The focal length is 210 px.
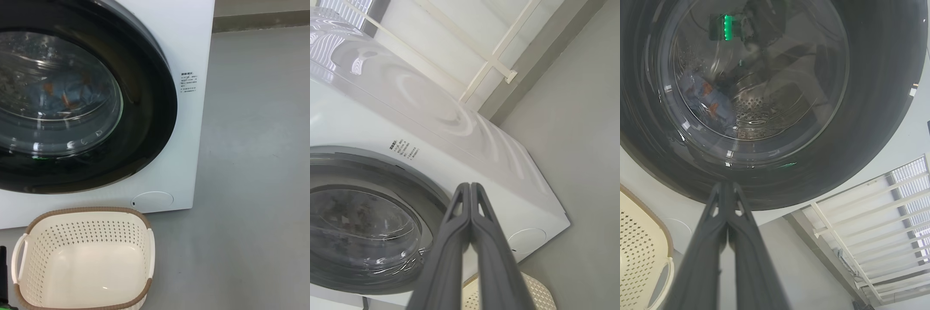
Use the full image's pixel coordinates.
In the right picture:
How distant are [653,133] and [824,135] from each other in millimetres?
296

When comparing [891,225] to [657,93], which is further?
[891,225]

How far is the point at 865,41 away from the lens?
12.23 inches

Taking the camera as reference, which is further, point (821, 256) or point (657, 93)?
point (821, 256)

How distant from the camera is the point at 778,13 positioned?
0.31 metres

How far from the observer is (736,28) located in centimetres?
31.4

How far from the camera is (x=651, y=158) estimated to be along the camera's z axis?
34.8cm

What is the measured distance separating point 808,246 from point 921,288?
5.047ft

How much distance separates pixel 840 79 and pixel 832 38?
0.06m

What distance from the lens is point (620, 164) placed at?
38.4cm

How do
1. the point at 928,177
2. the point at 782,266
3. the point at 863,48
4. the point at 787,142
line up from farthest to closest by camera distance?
the point at 928,177
the point at 782,266
the point at 787,142
the point at 863,48

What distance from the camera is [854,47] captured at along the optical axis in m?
0.32

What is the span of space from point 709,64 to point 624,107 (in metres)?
0.16

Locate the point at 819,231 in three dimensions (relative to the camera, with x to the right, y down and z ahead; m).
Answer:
(0.384, 0.671, 1.908)

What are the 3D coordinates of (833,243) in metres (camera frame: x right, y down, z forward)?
(0.533, 0.820, 2.015)

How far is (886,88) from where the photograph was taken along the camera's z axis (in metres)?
0.34

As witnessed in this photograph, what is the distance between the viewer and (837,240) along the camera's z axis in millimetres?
1977

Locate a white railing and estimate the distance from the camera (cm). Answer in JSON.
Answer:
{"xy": [888, 215], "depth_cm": 189.5}
